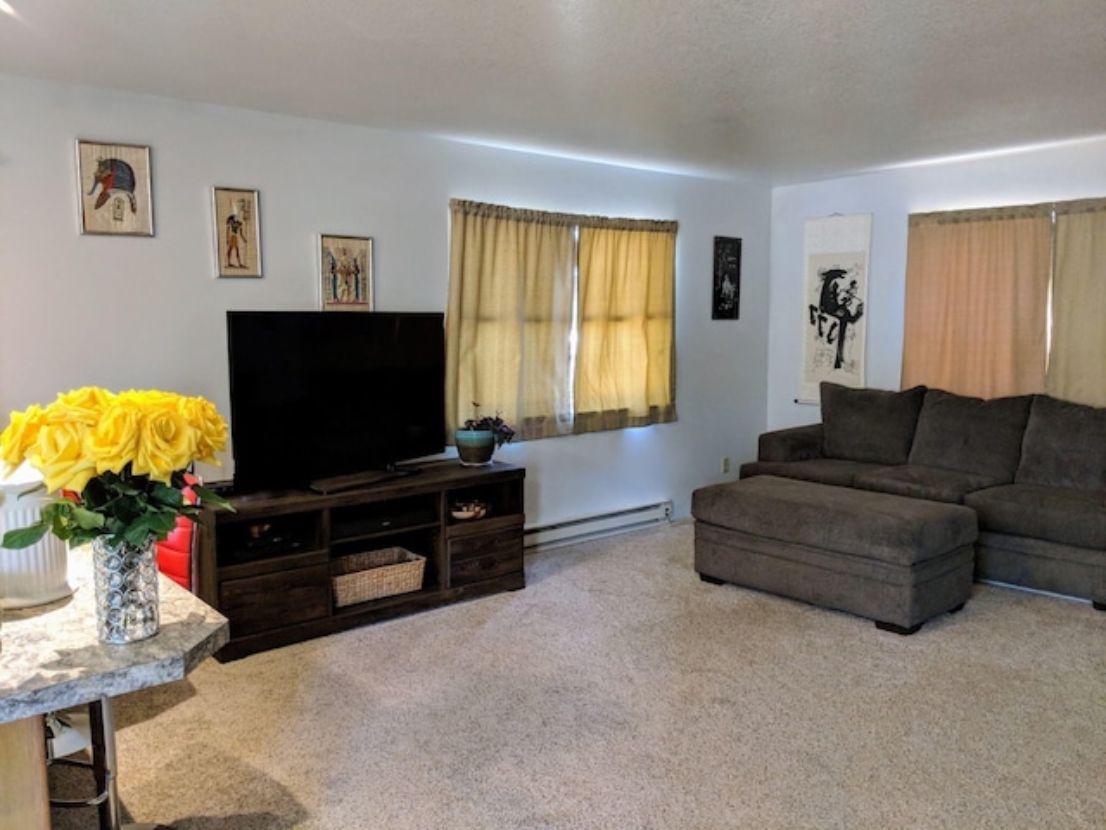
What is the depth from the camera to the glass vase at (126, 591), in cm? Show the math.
Edge pixels: (124, 542), (129, 644)
Physical size across the line of sight ~ 17.9 cm
Size in the image = sqrt((129 - 124)**2 + (644 - 542)**2) = 102 px
Focal length ~ 890 px
Depth = focal length * physical size / size in the image = 890 * 17.9 / 102 = 156.2 cm
